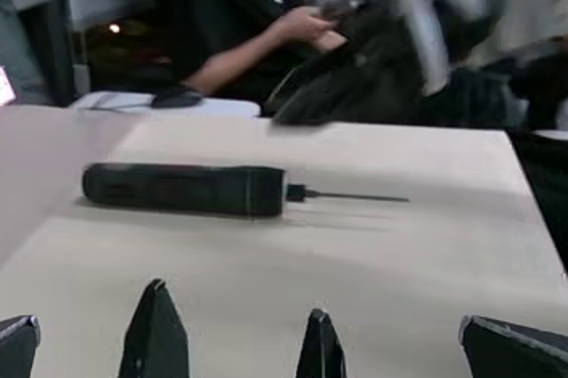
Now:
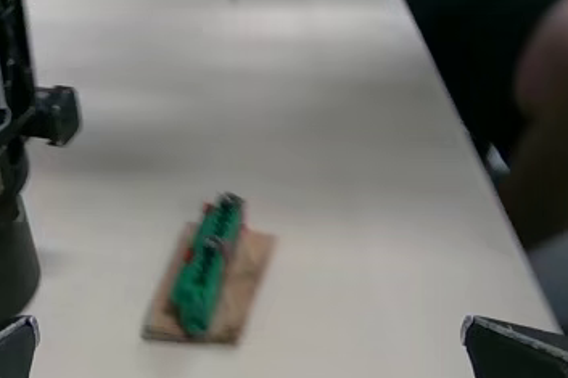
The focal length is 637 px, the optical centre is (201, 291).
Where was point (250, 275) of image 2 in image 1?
out of view
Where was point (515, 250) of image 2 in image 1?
out of view
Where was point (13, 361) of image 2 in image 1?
on the gripper
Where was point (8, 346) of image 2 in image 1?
on the gripper
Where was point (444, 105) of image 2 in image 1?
out of view
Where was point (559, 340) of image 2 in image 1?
on the gripper
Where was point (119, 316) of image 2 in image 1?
out of view
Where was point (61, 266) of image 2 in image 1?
out of view
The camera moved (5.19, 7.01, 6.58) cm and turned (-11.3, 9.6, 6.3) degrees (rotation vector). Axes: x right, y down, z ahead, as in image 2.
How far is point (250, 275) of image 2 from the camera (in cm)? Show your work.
In image 1: out of view, so can't triangulate
Depth by eye: about 18.7 cm
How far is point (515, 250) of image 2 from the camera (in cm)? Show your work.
In image 1: out of view, so can't triangulate
Depth by eye: about 20.0 cm
